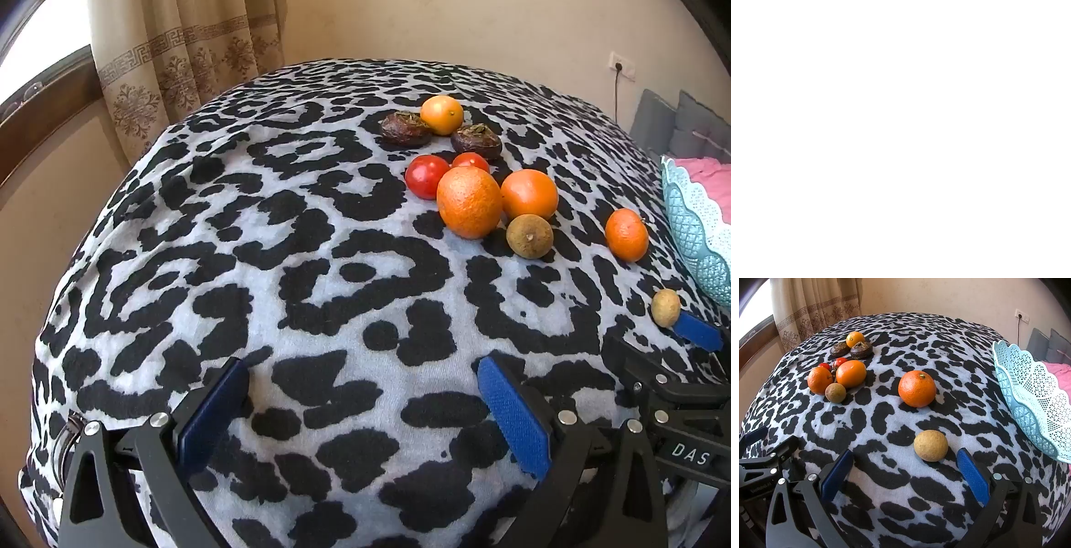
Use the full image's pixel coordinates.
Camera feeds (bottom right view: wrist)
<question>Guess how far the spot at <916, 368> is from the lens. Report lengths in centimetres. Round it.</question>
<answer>18 cm</answer>
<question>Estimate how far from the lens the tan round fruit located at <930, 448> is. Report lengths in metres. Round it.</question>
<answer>0.09 m</answer>
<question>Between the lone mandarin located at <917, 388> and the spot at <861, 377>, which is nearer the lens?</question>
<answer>the lone mandarin located at <917, 388></answer>
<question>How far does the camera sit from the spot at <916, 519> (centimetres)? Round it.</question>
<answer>7 cm</answer>
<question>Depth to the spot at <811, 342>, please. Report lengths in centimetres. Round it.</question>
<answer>28 cm</answer>
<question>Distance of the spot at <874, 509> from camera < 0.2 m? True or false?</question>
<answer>true</answer>
